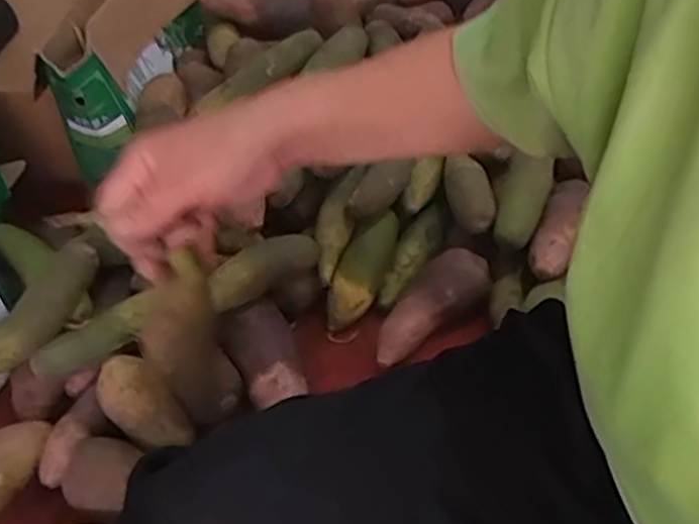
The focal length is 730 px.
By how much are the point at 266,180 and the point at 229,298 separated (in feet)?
1.400

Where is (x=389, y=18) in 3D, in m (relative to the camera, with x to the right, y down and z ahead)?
(0.078, -0.472, 1.422)

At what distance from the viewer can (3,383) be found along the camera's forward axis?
890 millimetres

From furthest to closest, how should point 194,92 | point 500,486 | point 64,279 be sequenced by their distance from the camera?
point 194,92, point 64,279, point 500,486

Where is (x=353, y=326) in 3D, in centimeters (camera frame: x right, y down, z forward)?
(0.5, 8.5, 96.0)

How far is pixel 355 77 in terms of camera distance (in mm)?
449

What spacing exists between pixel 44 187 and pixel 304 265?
0.462 meters

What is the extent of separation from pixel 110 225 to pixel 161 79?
0.680 metres

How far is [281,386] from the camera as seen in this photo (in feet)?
2.698

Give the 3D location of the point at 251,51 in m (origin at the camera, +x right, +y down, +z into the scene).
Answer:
(-0.163, -0.347, 1.213)

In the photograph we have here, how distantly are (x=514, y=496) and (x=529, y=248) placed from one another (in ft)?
1.866

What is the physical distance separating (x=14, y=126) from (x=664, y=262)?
991 mm

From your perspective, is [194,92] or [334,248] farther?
[194,92]

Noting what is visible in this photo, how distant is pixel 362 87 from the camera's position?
1.484 feet

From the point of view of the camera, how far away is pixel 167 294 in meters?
0.460

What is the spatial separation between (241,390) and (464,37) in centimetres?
52.1

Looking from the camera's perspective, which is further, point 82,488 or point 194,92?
point 194,92

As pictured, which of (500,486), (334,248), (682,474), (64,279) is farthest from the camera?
(334,248)

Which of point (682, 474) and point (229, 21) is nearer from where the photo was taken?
point (682, 474)

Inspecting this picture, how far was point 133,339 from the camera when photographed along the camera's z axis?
83.9 centimetres

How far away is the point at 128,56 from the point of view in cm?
127.2

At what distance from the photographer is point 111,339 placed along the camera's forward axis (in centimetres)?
83.1

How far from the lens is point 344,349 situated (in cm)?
95.3
